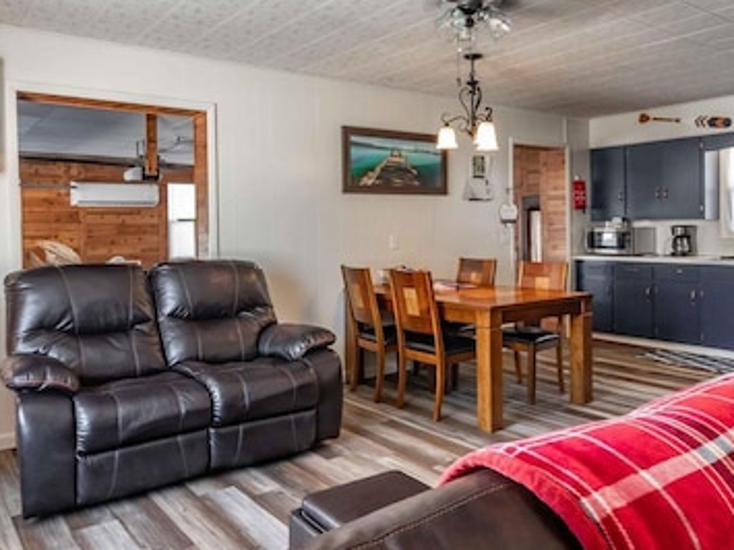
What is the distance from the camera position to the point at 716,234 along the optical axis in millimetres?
6074

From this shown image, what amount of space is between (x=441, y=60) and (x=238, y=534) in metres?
3.25

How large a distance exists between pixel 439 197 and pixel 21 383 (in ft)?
12.1

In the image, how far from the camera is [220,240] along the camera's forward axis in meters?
4.33

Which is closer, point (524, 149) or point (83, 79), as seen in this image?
point (83, 79)

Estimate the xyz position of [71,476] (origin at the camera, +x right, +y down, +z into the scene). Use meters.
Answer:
(-1.26, 0.85, 2.71)

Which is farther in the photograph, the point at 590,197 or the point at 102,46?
the point at 590,197

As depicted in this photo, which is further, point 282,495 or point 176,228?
point 176,228

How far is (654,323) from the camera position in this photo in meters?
6.09

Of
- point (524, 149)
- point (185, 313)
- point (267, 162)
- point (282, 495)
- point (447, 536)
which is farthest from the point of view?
point (524, 149)

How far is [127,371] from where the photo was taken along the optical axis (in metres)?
3.26

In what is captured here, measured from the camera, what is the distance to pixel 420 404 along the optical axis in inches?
171

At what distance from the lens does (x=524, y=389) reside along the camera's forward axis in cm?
466

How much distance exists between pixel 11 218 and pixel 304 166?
1.98m

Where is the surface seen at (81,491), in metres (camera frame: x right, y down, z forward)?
(-1.22, 0.92, 2.74)

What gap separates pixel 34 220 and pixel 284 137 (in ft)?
13.6

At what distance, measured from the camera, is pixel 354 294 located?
4.61 m

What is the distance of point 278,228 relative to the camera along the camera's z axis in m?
4.61

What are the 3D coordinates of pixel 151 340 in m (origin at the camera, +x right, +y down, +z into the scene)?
(-1.16, 0.35, 3.45)

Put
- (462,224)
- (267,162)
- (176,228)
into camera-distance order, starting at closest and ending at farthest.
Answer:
(267,162) → (462,224) → (176,228)

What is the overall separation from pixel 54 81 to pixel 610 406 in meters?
4.01

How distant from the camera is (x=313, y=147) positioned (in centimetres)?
477

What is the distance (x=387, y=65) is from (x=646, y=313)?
3600 millimetres
